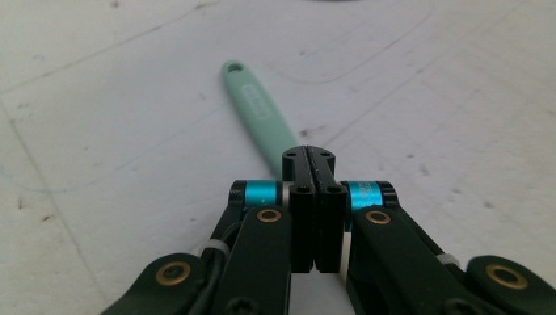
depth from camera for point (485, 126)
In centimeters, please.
15.1 cm
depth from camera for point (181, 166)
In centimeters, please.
12.9 cm
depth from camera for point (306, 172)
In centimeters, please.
8.6 cm
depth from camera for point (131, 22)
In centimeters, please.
17.8 cm
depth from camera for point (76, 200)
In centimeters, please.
11.8 cm
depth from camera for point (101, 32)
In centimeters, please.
17.2 cm
